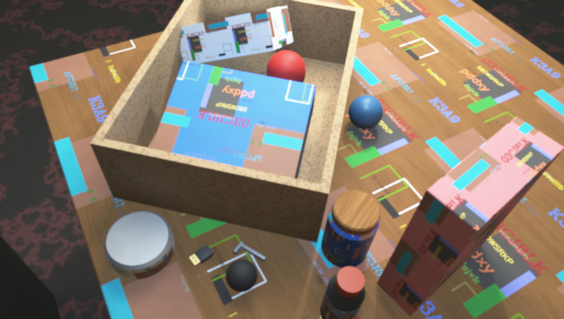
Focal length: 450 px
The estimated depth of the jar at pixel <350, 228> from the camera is 51.7 cm.
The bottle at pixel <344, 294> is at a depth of 48.0 cm.
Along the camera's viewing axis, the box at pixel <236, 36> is 71.2 cm out.
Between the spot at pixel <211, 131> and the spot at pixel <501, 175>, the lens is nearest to the spot at pixel <501, 175>.
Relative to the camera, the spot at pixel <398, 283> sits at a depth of 53.9 cm.
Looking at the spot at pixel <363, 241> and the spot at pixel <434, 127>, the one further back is the spot at pixel <434, 127>.
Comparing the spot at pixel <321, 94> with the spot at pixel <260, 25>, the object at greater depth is the spot at pixel <321, 94>.
